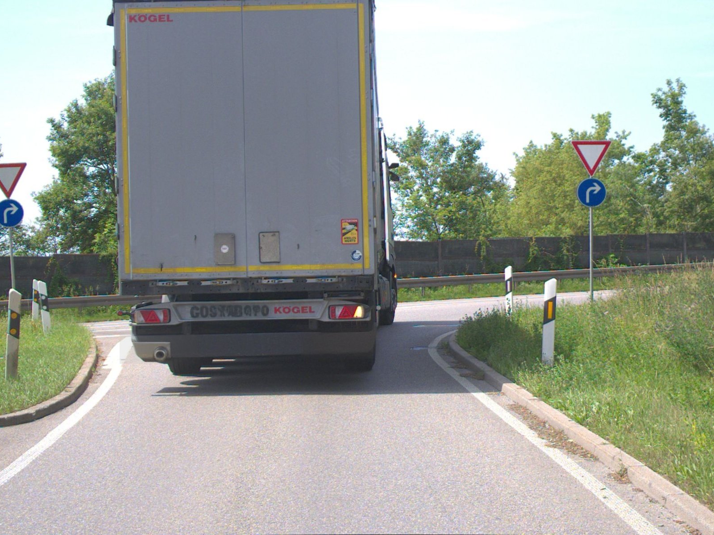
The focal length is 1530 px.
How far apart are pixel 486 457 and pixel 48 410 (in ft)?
14.5

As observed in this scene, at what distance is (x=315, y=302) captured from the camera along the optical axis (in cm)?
1831

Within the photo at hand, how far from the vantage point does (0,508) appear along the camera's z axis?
342 inches

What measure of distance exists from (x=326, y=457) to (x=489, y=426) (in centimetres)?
215

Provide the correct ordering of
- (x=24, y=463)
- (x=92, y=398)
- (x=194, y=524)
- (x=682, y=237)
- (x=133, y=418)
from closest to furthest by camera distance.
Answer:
1. (x=194, y=524)
2. (x=24, y=463)
3. (x=133, y=418)
4. (x=92, y=398)
5. (x=682, y=237)

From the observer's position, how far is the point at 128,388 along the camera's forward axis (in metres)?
15.9

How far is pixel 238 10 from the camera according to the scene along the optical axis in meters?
14.8

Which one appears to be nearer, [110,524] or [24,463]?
[110,524]

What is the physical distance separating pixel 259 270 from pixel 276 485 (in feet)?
18.0

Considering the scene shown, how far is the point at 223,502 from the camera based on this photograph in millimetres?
8792

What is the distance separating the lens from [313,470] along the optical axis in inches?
398

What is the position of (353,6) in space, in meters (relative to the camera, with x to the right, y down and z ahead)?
(-0.03, -2.51, 14.77)

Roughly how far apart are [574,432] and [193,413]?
4.08 m

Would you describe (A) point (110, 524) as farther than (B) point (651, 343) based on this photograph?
No

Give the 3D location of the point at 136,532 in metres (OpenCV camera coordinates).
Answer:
(-1.15, 1.38, 7.99)

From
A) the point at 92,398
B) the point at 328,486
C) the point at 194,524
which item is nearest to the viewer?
the point at 194,524

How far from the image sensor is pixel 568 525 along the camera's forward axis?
801 cm

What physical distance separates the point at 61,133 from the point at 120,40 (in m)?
45.9

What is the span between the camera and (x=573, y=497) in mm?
8853

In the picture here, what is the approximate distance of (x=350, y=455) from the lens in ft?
35.4

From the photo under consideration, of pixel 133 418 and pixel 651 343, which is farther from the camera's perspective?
pixel 651 343

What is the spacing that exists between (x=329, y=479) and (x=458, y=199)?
4912 centimetres

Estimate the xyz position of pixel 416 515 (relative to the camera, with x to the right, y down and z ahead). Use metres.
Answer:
(0.33, 1.36, 8.41)
